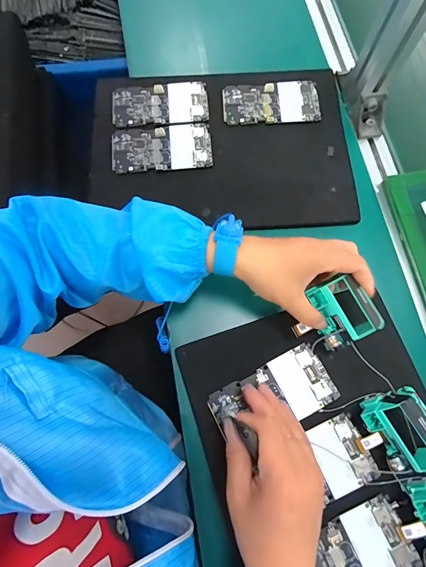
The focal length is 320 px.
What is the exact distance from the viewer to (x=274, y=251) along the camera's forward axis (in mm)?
299

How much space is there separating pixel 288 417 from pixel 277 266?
0.444ft

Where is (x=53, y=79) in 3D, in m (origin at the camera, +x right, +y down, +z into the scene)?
(-0.292, -0.375, 0.579)

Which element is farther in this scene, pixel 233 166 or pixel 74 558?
pixel 233 166

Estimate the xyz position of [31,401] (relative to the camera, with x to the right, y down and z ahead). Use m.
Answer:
(-0.118, 0.077, 0.206)

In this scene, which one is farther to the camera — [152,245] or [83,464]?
[152,245]

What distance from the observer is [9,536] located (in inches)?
7.67

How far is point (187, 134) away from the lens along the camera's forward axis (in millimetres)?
430

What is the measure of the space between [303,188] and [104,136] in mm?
278

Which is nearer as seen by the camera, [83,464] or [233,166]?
[83,464]

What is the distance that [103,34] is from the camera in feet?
2.02

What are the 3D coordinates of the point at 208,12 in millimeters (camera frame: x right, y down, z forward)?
(-16, -1023, 1190)

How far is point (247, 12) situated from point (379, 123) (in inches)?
45.55

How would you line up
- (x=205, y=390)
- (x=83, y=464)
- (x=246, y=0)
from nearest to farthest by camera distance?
(x=83, y=464) < (x=205, y=390) < (x=246, y=0)

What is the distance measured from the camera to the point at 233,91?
1.477ft

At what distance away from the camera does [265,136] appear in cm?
43.6

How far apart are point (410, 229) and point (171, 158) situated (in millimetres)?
320

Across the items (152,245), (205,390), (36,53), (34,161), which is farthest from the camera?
(36,53)

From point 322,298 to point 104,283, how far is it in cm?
21.8

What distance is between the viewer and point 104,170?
420 millimetres

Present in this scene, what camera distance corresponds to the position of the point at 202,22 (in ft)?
4.03

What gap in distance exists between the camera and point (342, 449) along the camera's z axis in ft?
1.07

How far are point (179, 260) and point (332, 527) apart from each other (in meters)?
0.30
